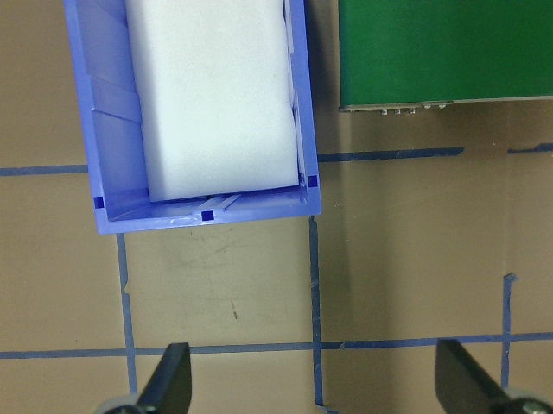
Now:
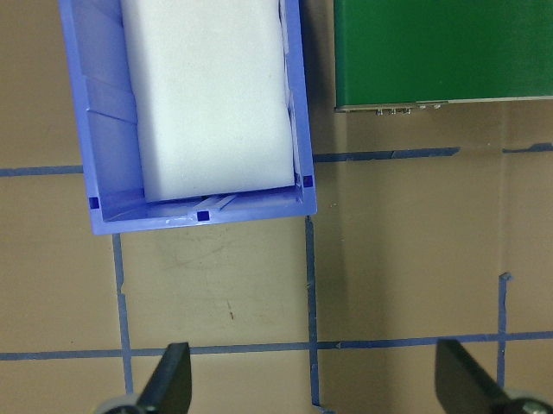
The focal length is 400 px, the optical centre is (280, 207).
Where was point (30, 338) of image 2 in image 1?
[35, 337]
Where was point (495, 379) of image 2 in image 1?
[498, 379]
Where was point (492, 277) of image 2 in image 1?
[497, 277]
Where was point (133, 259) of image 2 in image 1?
[137, 258]
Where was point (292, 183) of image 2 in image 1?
[296, 183]
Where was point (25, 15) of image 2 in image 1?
[30, 14]
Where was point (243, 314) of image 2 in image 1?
[246, 314]
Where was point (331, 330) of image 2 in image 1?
[335, 330]
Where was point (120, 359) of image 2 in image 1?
[124, 358]
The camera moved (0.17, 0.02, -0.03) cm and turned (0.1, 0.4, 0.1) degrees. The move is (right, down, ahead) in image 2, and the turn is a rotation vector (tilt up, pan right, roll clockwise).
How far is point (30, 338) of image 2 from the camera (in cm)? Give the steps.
In image 1: (35, 337)
Lens distortion: small
Without the rotation = (35, 337) rotated by (-0.1, -0.4, -0.1) degrees = (31, 339)
Disparity in x = 31 − 30 = 1 px, too small to triangulate
Estimated depth ≈ 51.8 cm
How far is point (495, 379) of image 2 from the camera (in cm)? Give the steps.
In image 1: (498, 379)
Lens distortion: small
Without the rotation = (498, 379) rotated by (-0.1, -0.4, -0.1) degrees = (495, 379)
Disparity in x = 495 − 495 = 0 px, too small to triangulate
Estimated depth ≈ 51.0 cm
